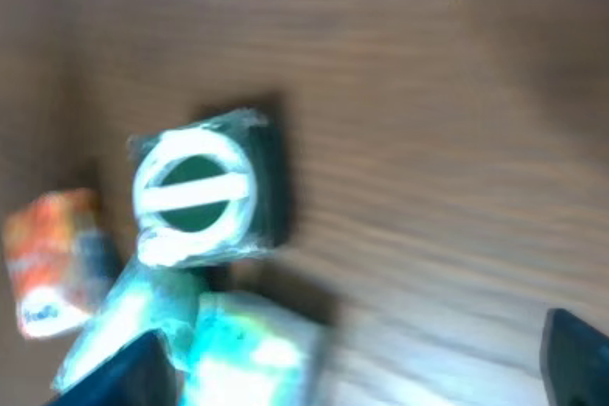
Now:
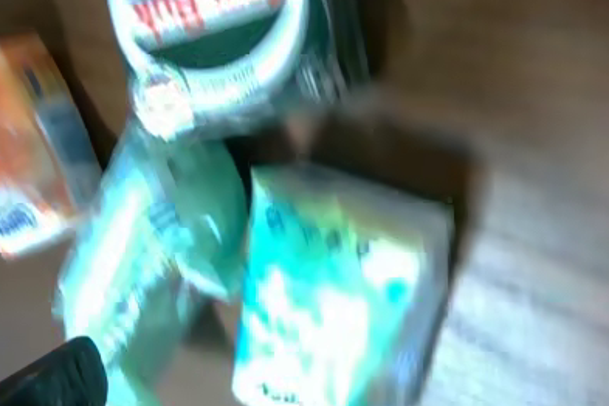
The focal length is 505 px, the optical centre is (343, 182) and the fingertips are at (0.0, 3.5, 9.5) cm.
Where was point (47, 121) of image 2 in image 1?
[80, 247]
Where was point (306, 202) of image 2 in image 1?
[240, 314]
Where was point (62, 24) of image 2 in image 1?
[103, 183]
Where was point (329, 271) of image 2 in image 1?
[250, 360]
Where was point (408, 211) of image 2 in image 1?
[301, 324]
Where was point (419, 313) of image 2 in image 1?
[300, 394]
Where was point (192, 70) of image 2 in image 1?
[179, 231]
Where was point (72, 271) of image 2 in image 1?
[76, 351]
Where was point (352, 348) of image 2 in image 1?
out of view
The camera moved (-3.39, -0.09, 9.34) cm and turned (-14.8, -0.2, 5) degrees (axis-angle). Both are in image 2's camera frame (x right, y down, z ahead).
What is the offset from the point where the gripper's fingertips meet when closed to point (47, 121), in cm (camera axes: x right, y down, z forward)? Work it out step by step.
Same point in image 1: (80, 247)
Lens distortion: small
With the camera's turn undone = (80, 247) rotated by (14.8, 0.2, -5) degrees = (85, 139)
Shift in x = 85 - 47 = 38 px
Pixels from centre = 85 - 343 = -258 px
Depth = (focal length * move right - pixels from centre * move ahead) / shift = (505 * (-3.39) - (-258) * 9.34) / 38 = (-1711.95 - (-2409.72)) / 38 = 697.77 / 38 = 18.4 cm
Right of the camera = (x - centre x) * depth / focal length = (47 - 343) * 18.4 / 505 = -10.8 cm
Down from the camera = (y - centre y) * depth / focal length = (121 - 182) * 18.4 / 505 = -2.2 cm
From the fingertips = (right, down, depth) - fingertips = (-10.8, -2.2, 18.4) - (0.0, 3.5, 9.5) = (-10.8, -5.7, 8.9) cm
Between the fingers? no
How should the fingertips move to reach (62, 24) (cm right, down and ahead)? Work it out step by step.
Same point in image 1: (103, 183)
Lens distortion: small
With the camera's turn undone = (103, 183) rotated by (14.8, 0.2, -5) degrees = (94, 72)
Shift in y = 72 - 24 = 48 px
Pixels from centre = 72 - 182 = -110 px
Depth = (focal length * move down - pixels from centre * move ahead) / shift = (505 * (-0.09) - (-110) * 9.34) / 48 = (-45.45 - (-1027.4)) / 48 = 981.95 / 48 = 20.5 cm
Right of the camera ≈ -11.6 cm
Down from the camera ≈ -6.5 cm
From the fingertips = (right, down, depth) - fingertips = (-11.6, -6.5, 20.5) - (0.0, 3.5, 9.5) = (-11.6, -10.0, 11.0) cm
Between the fingers? no
